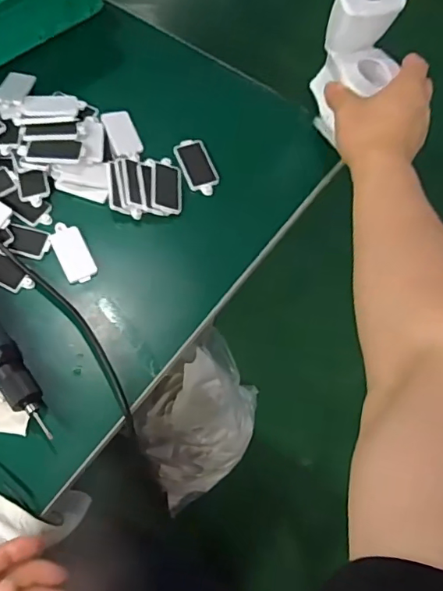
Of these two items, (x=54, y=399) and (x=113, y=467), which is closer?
(x=54, y=399)

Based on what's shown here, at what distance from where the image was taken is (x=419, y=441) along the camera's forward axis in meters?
0.277

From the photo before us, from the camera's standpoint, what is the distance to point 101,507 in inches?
36.98

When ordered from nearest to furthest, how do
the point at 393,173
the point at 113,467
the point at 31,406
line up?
1. the point at 31,406
2. the point at 393,173
3. the point at 113,467

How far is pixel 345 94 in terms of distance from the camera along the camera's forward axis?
1.788 feet

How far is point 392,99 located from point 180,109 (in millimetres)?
264

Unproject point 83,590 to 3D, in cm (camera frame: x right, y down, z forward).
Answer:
(-28.0, 60.6, 86.9)

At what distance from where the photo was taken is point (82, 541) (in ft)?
2.945

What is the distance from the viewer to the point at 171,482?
39.33 inches

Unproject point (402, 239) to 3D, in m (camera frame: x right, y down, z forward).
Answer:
(0.126, -0.033, 0.408)

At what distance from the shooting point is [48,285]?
0.479m

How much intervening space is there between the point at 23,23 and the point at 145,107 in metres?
0.166

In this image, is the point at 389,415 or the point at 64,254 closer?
the point at 389,415

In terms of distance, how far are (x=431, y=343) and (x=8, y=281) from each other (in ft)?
1.229

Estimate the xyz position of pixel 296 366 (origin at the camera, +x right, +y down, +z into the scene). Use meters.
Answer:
(0.158, 0.181, 1.170)

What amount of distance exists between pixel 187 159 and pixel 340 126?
0.512 feet

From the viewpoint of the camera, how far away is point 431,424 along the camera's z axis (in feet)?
0.929

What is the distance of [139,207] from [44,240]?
10.7 centimetres

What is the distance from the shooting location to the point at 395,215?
428 millimetres

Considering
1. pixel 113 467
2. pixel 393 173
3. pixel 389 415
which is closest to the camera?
pixel 389 415

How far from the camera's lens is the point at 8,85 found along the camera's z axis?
1.920ft

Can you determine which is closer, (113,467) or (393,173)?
(393,173)

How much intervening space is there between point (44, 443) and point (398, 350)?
0.293 meters
